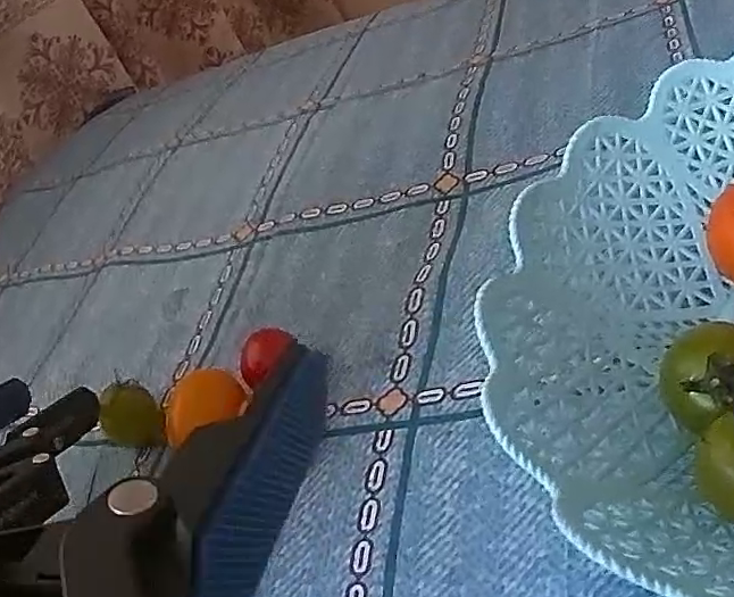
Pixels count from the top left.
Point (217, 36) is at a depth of 91 cm.
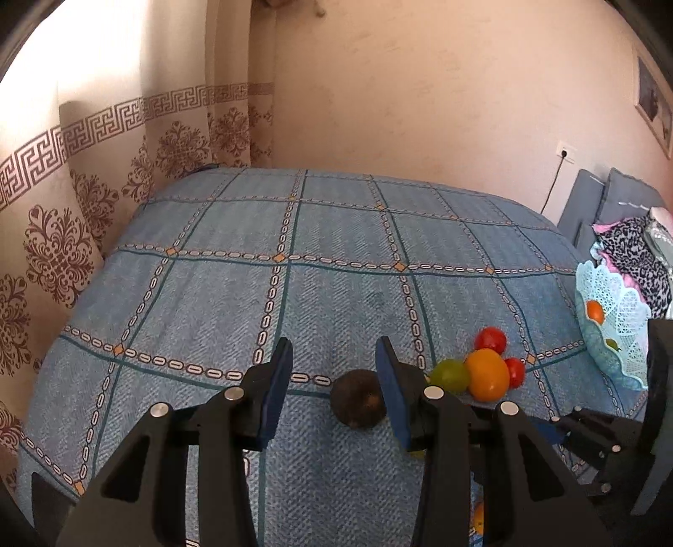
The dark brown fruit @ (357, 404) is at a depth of 14 cm.
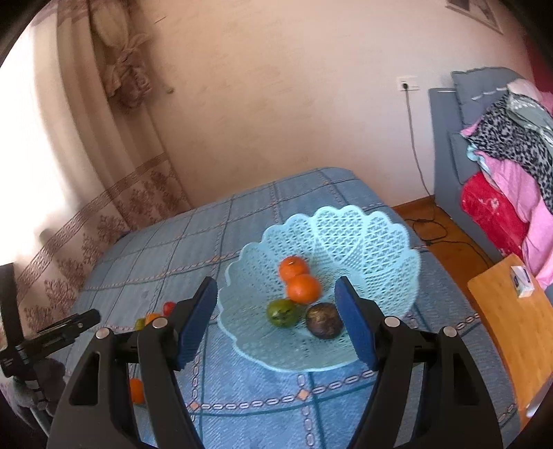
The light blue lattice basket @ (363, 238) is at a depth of 25 cm.
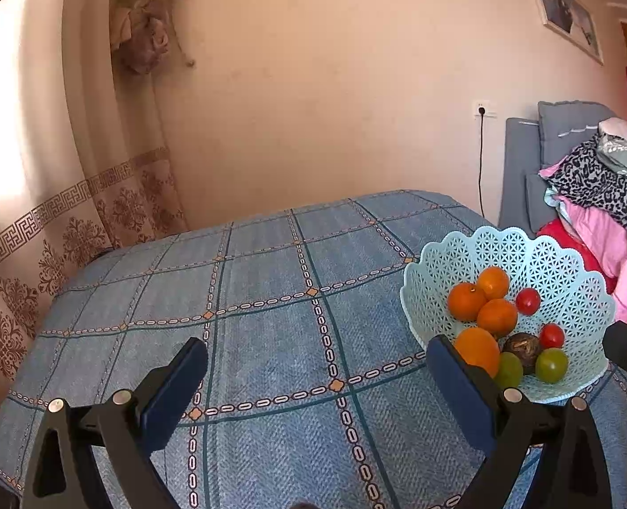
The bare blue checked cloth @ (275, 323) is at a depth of 28 cm.
